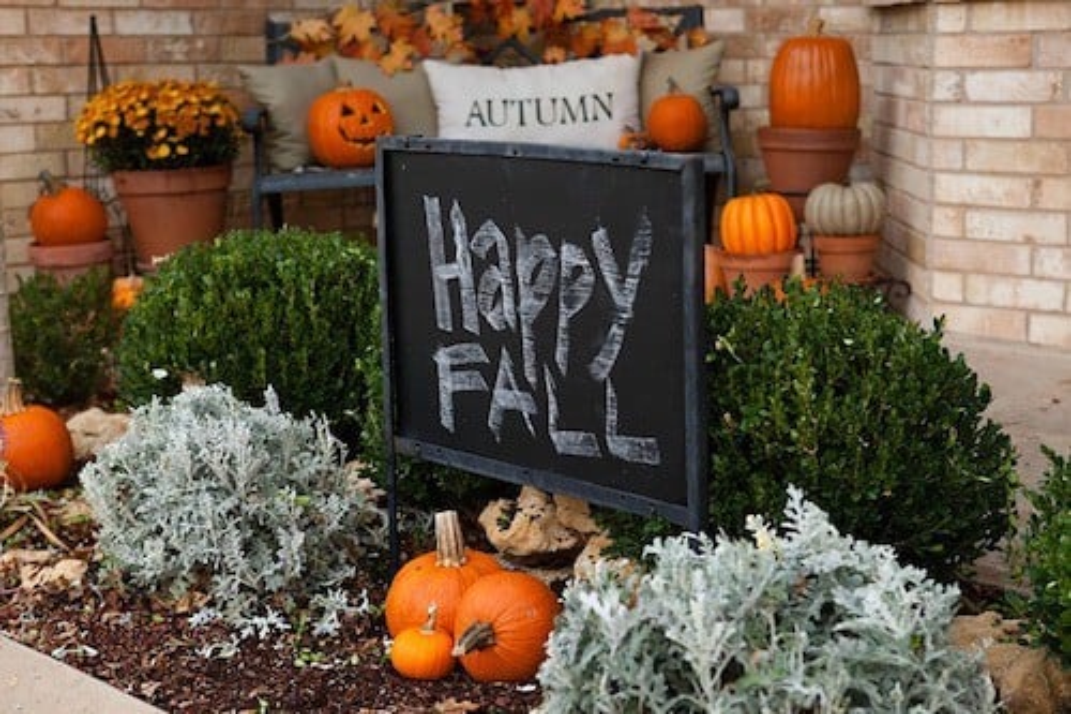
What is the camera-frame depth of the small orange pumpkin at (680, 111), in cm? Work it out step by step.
Opposite edges: (671, 78), (670, 152)
True size across the view ≈ 32.8 cm
Apparent size = √((671 − 670)² + (152 − 78)²) = 74 px
Focal length ≈ 1500 px
Depth = focal length × true size ÷ apparent size = 1500 × 32.8 ÷ 74 = 664.9 cm
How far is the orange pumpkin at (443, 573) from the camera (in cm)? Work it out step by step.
Opposite edges: (464, 542), (389, 636)
True size across the view ≈ 22.9 cm
Apparent size = √((464 − 389)² + (636 − 542)²) = 120 px
Depth = focal length × true size ÷ apparent size = 1500 × 22.9 ÷ 120 = 286.2 cm
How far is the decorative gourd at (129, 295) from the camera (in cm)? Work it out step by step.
Opposite edges: (127, 275), (127, 310)
True size across the view ≈ 13.7 cm
Apparent size = 310 − 275 = 35 px
Depth = focal length × true size ÷ apparent size = 1500 × 13.7 ÷ 35 = 587.1 cm
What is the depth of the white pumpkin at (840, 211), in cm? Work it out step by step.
Opposite edges: (804, 208), (885, 208)
True size across the view ≈ 30.8 cm
Apparent size = 885 − 804 = 81 px
Depth = focal length × true size ÷ apparent size = 1500 × 30.8 ÷ 81 = 570.4 cm
